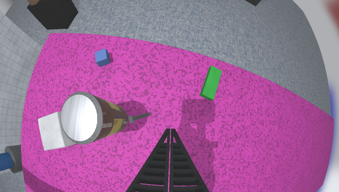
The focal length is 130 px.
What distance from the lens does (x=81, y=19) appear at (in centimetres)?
92.8

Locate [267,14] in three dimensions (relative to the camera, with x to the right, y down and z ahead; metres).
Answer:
(1.601, -1.328, 1.356)

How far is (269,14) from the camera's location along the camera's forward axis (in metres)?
1.365

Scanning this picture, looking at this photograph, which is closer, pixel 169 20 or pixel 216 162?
pixel 216 162

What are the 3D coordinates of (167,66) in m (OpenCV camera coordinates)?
(-0.005, -0.062, 0.262)

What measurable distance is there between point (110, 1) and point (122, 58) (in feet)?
4.239

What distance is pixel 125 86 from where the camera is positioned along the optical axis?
244 millimetres

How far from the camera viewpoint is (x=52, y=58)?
0.751ft

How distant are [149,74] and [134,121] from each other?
0.317ft

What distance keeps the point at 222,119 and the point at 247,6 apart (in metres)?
1.944

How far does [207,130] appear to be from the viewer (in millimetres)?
250

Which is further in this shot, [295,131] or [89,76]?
[295,131]

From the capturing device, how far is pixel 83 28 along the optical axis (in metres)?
0.914

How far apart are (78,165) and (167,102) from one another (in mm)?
240

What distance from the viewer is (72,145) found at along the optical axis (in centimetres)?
20.6

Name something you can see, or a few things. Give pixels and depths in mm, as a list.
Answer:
- block (211, 83): 252 mm
- cube (53, 132): 152 mm
- can (90, 118): 102 mm
- bolt (137, 117): 227 mm

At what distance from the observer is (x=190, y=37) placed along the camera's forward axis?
3.359 feet

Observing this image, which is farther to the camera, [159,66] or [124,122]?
[159,66]
